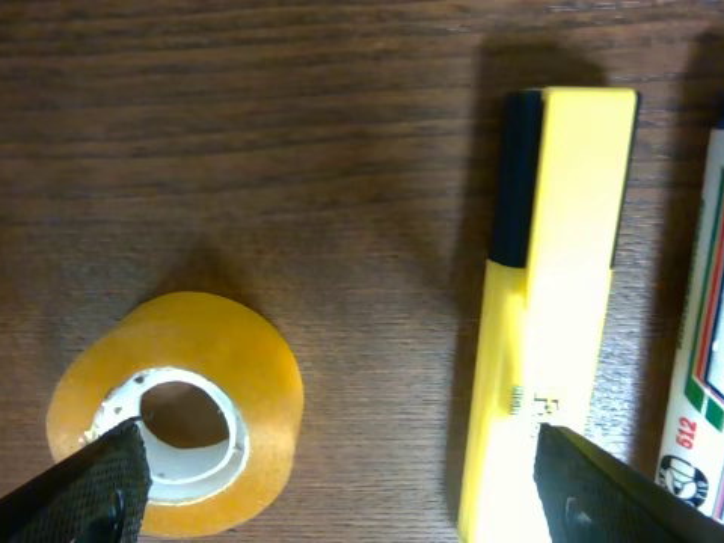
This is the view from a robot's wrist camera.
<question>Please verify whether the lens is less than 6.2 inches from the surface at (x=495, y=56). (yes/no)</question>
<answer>yes</answer>
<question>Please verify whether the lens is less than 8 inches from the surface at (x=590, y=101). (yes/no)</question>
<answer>yes</answer>
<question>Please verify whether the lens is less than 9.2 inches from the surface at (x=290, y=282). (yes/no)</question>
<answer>yes</answer>
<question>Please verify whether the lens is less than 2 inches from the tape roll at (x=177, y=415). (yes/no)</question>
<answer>no</answer>
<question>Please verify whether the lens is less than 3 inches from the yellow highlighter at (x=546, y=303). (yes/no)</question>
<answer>no</answer>
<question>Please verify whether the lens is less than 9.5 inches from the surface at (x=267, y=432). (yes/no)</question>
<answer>yes</answer>
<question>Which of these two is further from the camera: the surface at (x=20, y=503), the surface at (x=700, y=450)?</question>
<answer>the surface at (x=700, y=450)</answer>
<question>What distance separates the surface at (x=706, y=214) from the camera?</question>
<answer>about 4.0 inches</answer>
